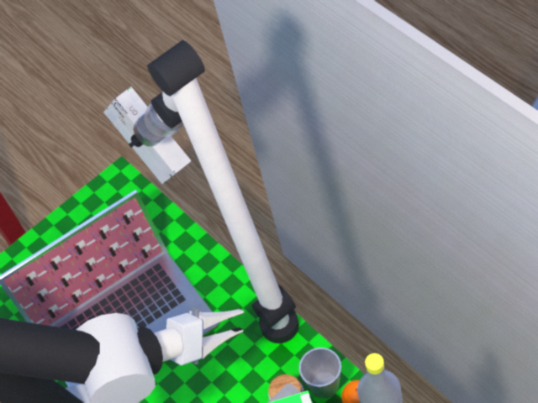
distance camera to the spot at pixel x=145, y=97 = 13 feet
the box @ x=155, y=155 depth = 7 feet
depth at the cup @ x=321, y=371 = 7 feet
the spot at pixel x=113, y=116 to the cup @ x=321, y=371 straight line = 2 feet
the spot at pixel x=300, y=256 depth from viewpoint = 11 feet
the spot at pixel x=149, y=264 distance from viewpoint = 8 feet
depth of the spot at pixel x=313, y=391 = 7 feet
